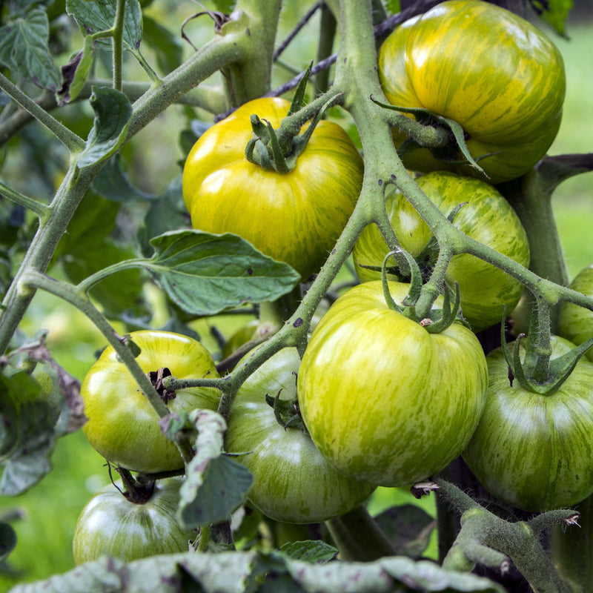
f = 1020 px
- Please work out how wide the large green tomato at (389, 389) is. [m]
- roughly 0.067 m
- how long is the green leaf at (216, 272)
[m]
- roughly 0.053 m
- Does the green leaf at (216, 272) surpass 0.06 m in width? Write 1 for yes and 0 for no.
- 0
- How wide is the green calyx at (287, 134), for grasping purposes in m?
- roughly 0.025 m
- What distance separates the green calyx at (287, 134) from the tomato stalk at (110, 338) in m?
- roughly 0.120 m
